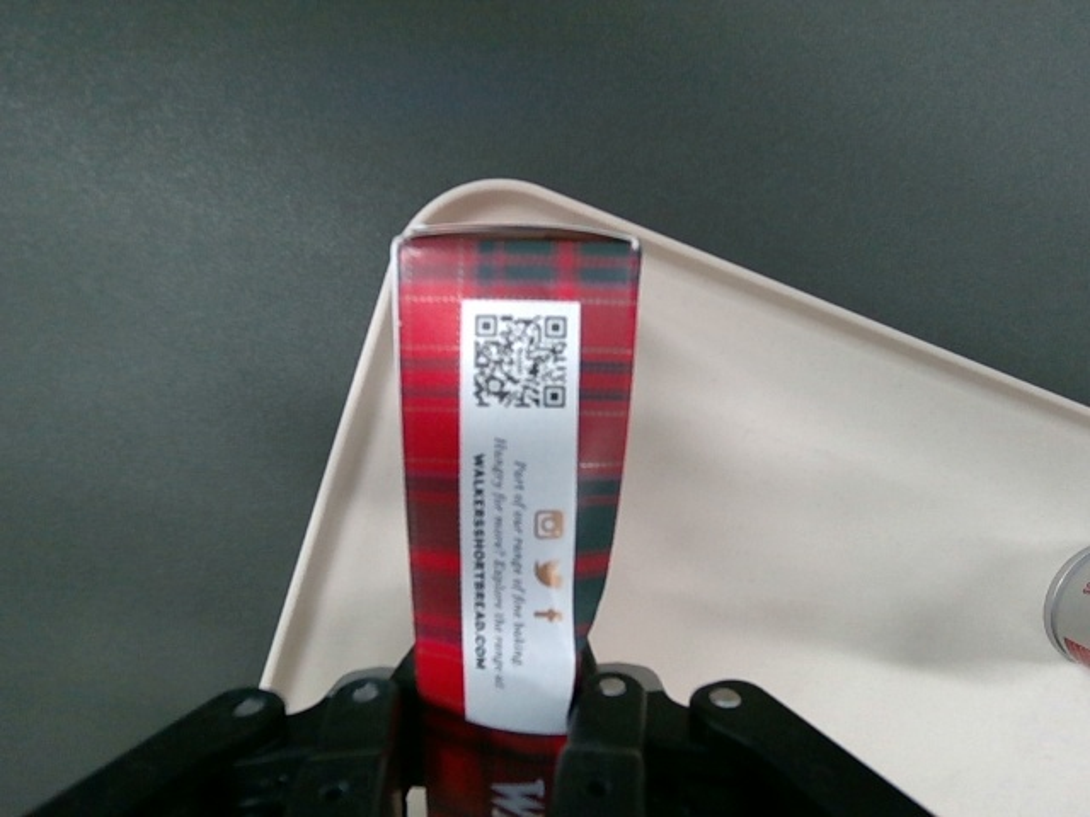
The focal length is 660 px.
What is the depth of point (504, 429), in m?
0.10
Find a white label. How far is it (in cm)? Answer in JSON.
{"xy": [520, 344], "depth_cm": 10.0}
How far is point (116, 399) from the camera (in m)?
0.20
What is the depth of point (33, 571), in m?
0.20
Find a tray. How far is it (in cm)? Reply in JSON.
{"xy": [854, 502], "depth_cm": 24.2}
